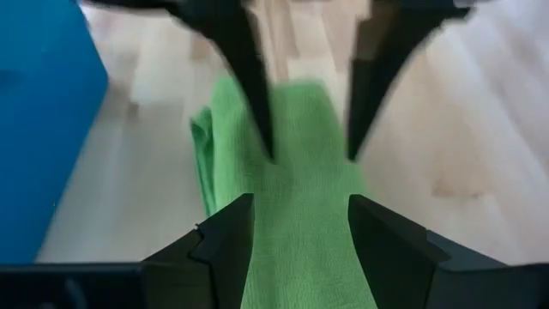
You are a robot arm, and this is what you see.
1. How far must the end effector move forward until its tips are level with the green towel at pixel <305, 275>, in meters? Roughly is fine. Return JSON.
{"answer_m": 0.02}
